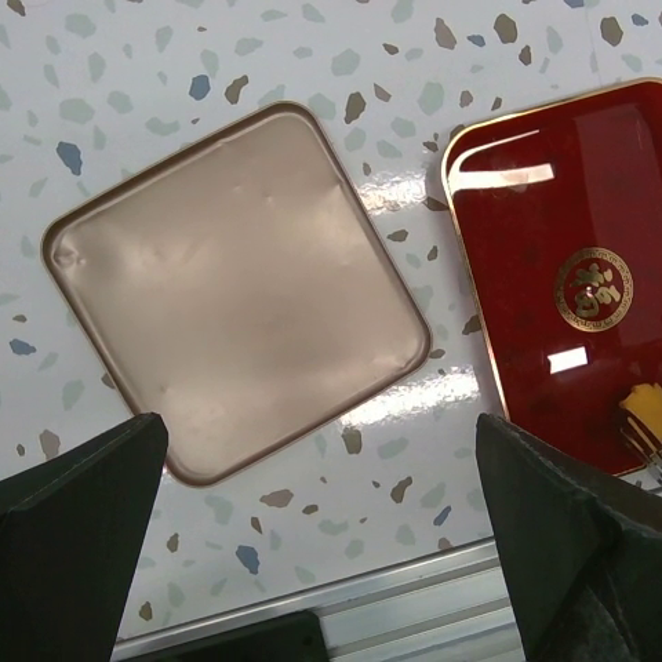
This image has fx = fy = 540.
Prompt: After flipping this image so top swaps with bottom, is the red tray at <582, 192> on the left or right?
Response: right

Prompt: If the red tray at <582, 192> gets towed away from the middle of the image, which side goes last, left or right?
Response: left

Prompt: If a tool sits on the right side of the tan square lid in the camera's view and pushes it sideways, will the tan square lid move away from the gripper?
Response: yes

